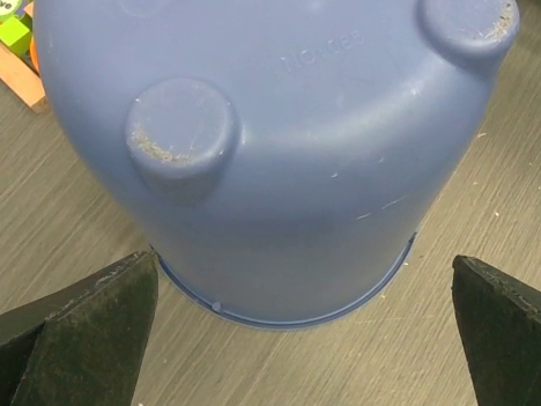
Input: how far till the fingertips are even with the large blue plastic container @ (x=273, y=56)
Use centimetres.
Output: About 6.7 cm, forward only.
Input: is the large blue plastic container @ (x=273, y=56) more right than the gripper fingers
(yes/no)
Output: No.
